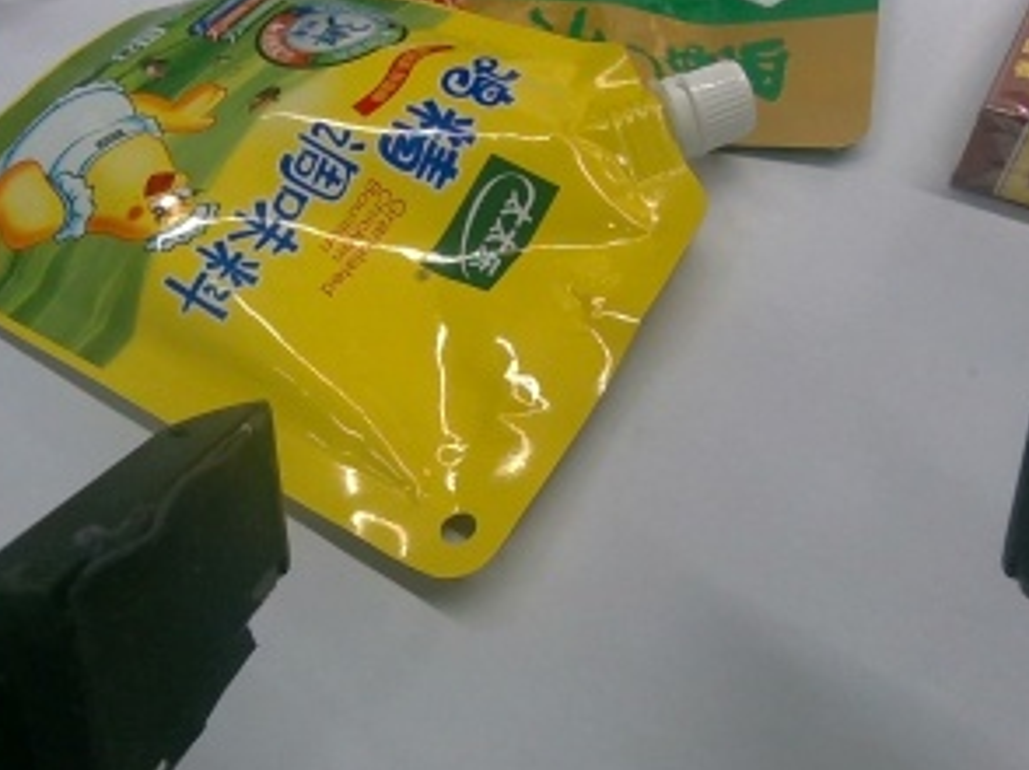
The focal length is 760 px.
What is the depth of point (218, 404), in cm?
16.0
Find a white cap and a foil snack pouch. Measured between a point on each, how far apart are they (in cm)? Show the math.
White cap: pixel (705, 96), depth ≈ 19.2 cm
Foil snack pouch: pixel (334, 201), depth ≈ 18.2 cm
Gap across the image ≈ 9.5 cm
Depth gap = 19.2 - 18.2 = 1.0 cm
Straight-line distance = √(gap across the image² + depth gap²) = √(9.5² + 1.0²) = 9.6 cm
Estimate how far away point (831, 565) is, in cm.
14.2
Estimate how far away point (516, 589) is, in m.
0.14
